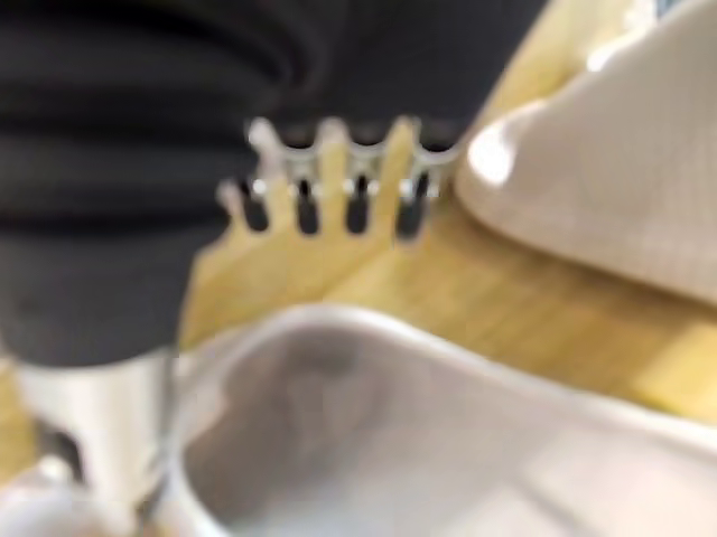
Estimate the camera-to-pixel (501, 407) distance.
approximately 151 millimetres
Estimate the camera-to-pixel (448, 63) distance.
approximately 70 millimetres
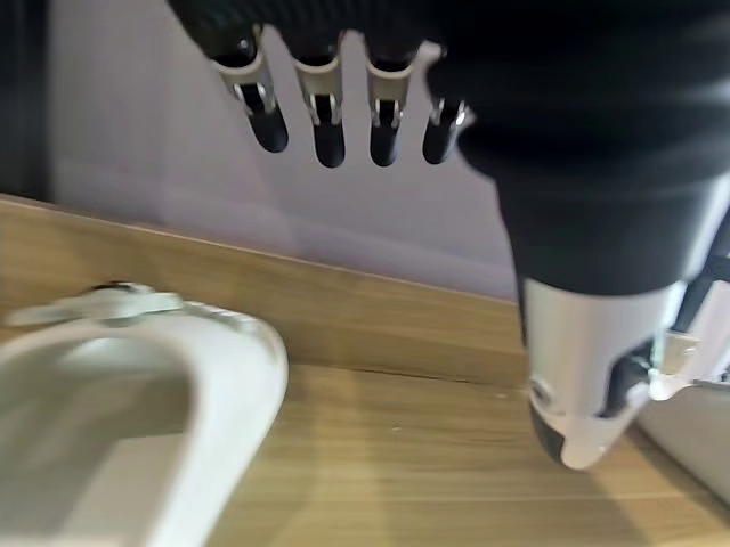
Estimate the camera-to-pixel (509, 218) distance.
approximately 72 millimetres
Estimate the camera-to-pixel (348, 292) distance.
approximately 307 millimetres
